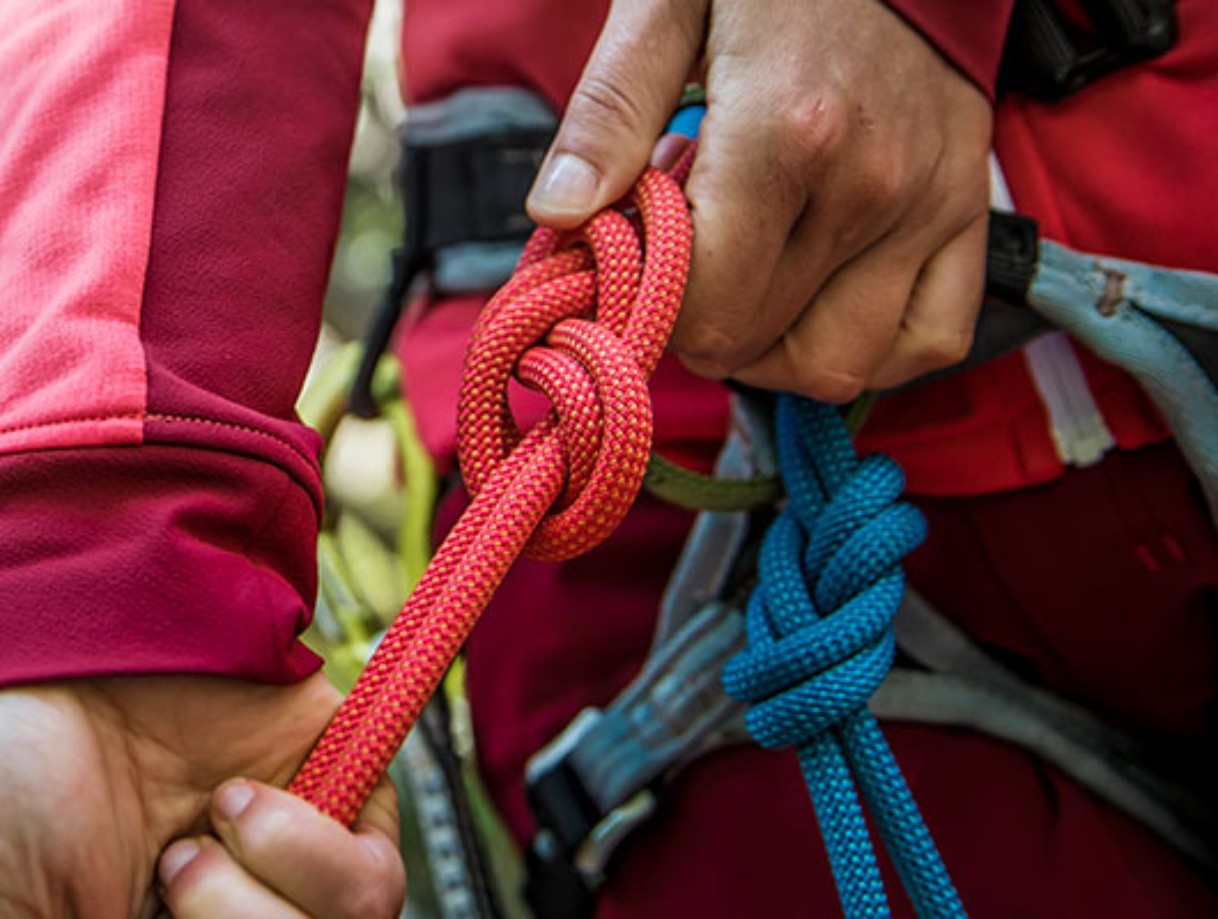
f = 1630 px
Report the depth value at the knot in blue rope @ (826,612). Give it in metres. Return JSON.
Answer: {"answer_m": 0.509}
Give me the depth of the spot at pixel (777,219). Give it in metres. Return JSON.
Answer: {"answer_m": 0.469}
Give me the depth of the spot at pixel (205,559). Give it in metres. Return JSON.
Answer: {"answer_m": 0.416}
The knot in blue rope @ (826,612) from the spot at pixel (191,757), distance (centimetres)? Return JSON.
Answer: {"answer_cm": 19.7}
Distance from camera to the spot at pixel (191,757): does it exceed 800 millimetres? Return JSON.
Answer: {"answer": false}
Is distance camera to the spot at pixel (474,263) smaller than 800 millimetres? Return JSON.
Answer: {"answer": true}
